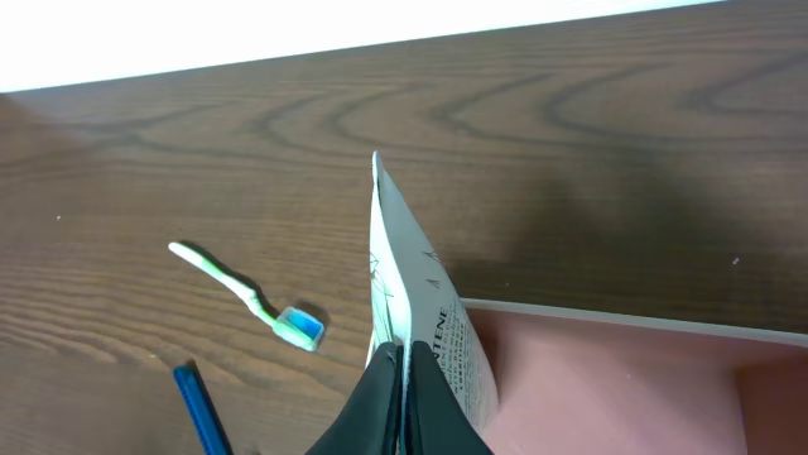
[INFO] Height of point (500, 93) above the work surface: 0.0 cm
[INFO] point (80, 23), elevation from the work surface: 8.0 cm
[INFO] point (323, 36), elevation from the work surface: 1.9 cm
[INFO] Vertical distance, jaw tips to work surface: 19.4 cm
